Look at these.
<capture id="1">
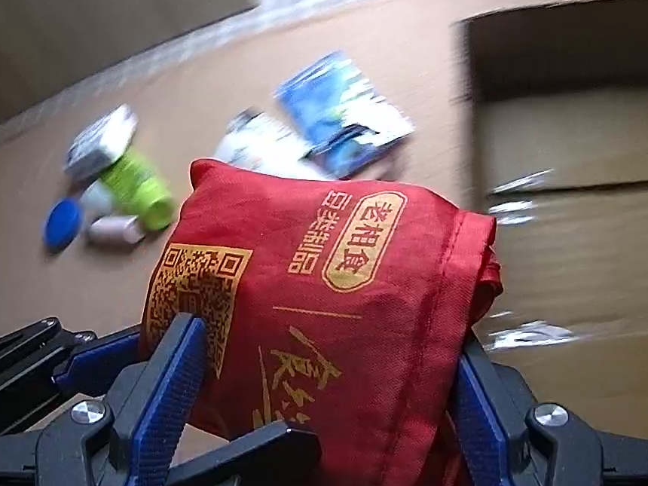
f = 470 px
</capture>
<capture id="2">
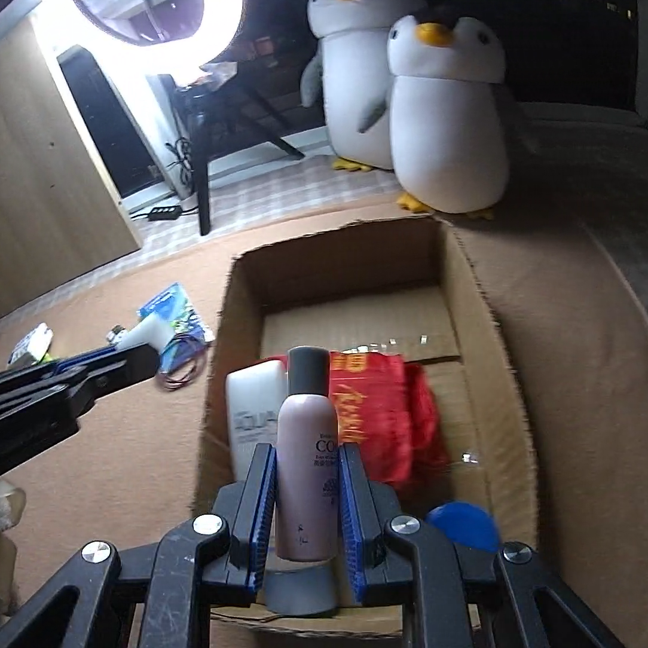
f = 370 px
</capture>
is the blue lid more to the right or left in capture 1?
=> left
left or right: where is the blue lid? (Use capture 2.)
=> right
